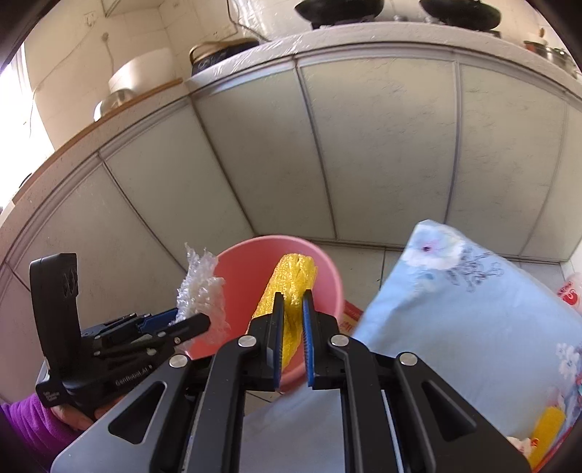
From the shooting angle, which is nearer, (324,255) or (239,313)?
(324,255)

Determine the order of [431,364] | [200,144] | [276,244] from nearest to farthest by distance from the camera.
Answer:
[431,364] → [276,244] → [200,144]

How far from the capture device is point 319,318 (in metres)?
0.096

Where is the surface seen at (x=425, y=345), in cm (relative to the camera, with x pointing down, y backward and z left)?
(10.8, -18.1, -13.8)

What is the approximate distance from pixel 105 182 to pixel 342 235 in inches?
31.48

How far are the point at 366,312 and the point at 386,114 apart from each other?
1.563 feet

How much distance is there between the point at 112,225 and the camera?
1.412ft

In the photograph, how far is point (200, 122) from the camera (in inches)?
25.55

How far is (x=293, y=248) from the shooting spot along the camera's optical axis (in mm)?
330

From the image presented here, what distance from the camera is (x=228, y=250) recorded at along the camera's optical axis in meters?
0.346

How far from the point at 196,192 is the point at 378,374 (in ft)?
2.457

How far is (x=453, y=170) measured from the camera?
0.478 meters

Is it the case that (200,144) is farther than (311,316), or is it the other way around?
(200,144)

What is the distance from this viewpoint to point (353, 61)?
38.3 cm

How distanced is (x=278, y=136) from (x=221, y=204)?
1.126 feet

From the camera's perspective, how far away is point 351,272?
81.5 centimetres

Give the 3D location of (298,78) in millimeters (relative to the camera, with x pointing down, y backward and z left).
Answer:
(-411, -462, -18)
